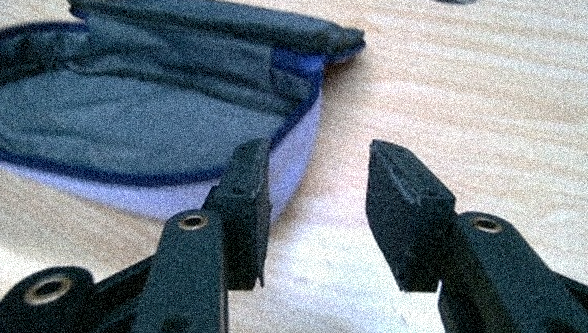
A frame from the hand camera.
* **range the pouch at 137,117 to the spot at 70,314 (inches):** 7
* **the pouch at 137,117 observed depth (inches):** 8
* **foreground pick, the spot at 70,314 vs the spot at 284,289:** spot at 70,314
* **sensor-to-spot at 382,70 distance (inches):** 9
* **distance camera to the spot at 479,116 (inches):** 8
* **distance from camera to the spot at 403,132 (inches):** 8
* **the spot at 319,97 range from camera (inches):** 6
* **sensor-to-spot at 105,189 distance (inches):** 5
